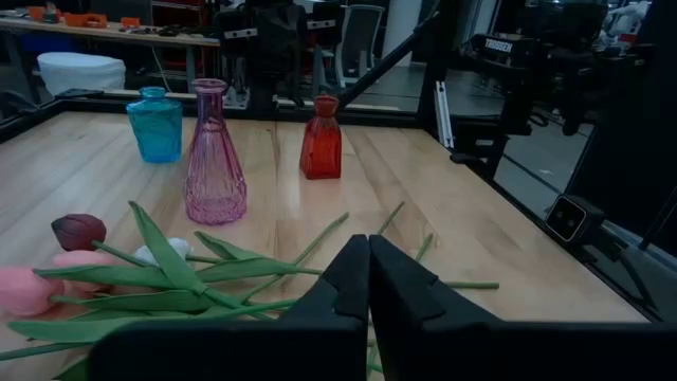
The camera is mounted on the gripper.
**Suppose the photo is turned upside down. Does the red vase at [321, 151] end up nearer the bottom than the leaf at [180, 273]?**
yes

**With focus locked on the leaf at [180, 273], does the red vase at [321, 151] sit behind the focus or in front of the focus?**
behind the focus

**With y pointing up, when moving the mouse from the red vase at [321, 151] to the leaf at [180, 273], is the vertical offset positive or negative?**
negative

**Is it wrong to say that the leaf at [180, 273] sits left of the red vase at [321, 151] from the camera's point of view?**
no

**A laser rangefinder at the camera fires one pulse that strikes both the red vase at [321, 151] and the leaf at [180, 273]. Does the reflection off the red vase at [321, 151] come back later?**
yes

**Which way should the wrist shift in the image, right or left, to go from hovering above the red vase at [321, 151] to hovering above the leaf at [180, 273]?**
left

